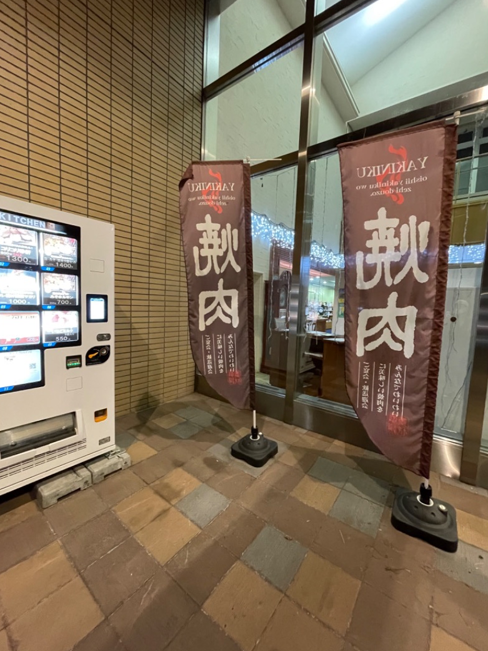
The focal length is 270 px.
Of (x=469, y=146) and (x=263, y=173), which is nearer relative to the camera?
(x=469, y=146)

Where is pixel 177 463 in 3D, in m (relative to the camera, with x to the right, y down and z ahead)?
(-0.60, 1.25, 2.41)

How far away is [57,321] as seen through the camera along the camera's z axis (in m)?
1.96

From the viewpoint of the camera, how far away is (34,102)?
7.71ft

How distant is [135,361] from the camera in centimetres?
335

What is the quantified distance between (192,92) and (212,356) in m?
3.71

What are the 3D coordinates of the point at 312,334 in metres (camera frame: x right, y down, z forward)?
(0.92, 0.13, 3.61)

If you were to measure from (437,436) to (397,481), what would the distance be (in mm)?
582

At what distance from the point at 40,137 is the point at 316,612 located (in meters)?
3.92

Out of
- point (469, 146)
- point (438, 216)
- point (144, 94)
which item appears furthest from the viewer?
point (144, 94)

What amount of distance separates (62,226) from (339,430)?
3138 mm

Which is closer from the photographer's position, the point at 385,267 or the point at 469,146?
the point at 385,267

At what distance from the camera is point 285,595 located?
53.3 inches

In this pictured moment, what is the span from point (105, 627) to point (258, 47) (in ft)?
22.2

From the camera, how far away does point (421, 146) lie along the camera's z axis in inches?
61.7

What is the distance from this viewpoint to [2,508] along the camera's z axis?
1.84m

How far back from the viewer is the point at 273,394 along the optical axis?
11.1 ft

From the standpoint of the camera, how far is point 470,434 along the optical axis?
7.39 feet

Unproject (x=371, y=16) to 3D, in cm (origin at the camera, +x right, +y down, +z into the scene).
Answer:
(168, -407, 358)

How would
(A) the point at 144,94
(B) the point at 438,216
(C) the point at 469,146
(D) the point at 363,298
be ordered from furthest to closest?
1. (A) the point at 144,94
2. (C) the point at 469,146
3. (D) the point at 363,298
4. (B) the point at 438,216

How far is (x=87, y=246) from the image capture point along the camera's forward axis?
2054mm

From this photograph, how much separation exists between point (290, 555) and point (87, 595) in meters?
1.08

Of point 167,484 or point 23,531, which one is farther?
point 167,484
